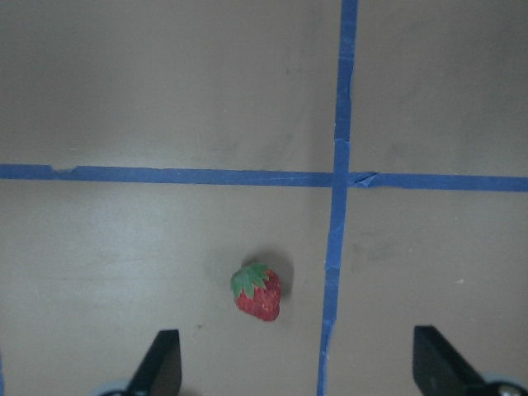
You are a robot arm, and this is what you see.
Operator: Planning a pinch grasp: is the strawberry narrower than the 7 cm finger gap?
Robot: yes
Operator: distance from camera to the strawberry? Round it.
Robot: 24 cm
